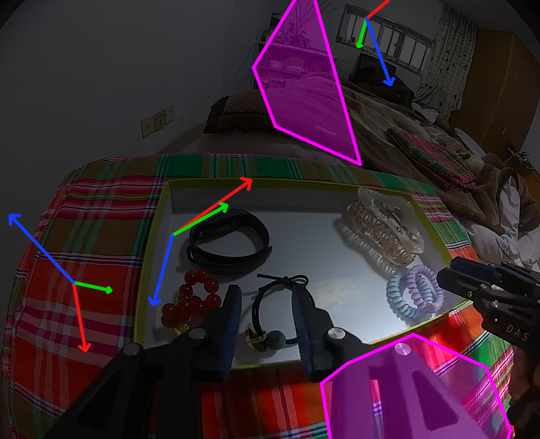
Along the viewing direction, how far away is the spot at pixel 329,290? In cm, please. 16.7 cm
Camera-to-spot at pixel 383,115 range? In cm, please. 83.2 cm
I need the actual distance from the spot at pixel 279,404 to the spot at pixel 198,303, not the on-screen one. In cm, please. 8.2 cm
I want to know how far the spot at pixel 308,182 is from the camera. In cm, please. 21.2 cm
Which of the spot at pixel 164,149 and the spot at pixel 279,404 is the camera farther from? the spot at pixel 164,149
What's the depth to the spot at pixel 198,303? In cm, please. 12.1 cm
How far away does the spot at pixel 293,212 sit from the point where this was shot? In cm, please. 22.3 cm
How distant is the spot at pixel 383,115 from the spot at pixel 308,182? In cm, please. 89.2 cm
